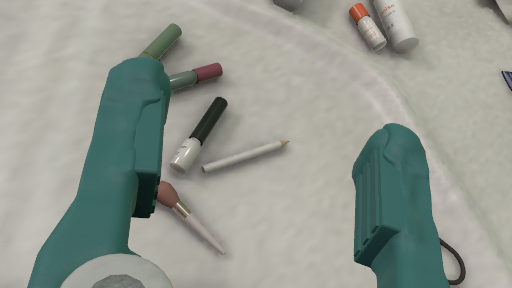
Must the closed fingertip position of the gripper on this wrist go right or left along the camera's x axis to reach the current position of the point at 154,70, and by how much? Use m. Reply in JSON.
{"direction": "left", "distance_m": 0.029}

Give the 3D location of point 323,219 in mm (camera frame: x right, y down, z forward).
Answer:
(66, 74, 403)

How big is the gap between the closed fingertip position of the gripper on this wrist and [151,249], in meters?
0.24

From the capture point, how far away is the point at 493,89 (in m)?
0.62

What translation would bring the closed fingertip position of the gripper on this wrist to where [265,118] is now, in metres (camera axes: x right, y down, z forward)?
(0.006, -0.021, 0.315)

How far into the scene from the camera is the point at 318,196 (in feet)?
1.36

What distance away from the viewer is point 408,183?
0.348ft

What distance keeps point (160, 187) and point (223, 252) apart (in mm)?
76

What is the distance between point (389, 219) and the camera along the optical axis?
9.4 centimetres

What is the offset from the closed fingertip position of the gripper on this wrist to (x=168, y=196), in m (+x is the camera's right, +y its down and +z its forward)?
(-0.076, 0.050, 0.219)

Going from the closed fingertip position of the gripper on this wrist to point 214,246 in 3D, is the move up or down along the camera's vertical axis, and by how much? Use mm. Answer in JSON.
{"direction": "down", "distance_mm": 92}

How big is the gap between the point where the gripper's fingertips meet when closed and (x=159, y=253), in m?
0.24

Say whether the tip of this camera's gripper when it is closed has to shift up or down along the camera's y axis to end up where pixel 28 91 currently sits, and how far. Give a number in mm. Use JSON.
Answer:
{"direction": "up", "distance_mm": 40}

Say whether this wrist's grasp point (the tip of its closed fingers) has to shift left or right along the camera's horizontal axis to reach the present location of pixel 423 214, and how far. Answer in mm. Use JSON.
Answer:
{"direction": "right", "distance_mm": 38}

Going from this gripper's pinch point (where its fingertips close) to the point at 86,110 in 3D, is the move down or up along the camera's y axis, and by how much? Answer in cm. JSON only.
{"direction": "up", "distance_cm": 2.4}

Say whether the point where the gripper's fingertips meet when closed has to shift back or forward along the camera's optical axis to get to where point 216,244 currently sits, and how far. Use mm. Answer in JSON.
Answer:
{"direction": "forward", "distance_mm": 222}

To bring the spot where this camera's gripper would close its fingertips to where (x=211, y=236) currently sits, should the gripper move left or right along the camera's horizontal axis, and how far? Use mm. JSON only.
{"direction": "left", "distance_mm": 41}

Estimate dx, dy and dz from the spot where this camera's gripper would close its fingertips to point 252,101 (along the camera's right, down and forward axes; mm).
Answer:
(-7, -40, 319)
